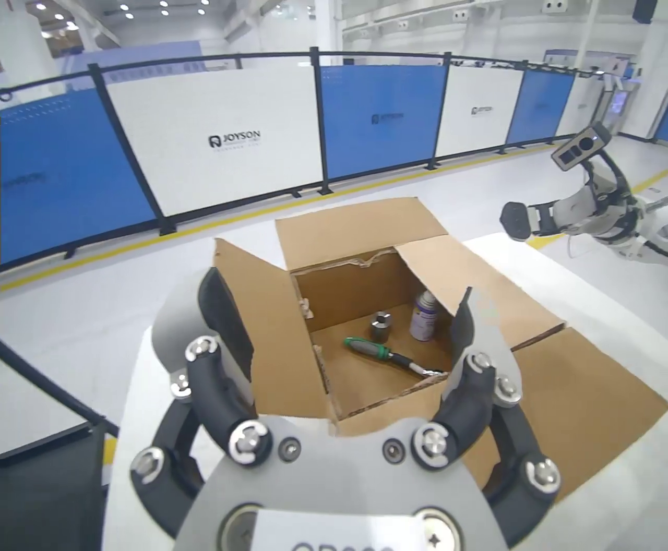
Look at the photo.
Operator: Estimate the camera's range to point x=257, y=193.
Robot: 7.4 ft
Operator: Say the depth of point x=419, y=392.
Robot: 0.8 ft
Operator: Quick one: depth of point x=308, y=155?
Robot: 7.5 ft
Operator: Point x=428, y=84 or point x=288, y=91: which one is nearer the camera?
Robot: Point x=288, y=91
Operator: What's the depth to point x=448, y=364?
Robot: 1.4 ft
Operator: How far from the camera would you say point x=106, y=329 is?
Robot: 4.2 ft
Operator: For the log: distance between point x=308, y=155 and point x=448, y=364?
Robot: 7.5 ft
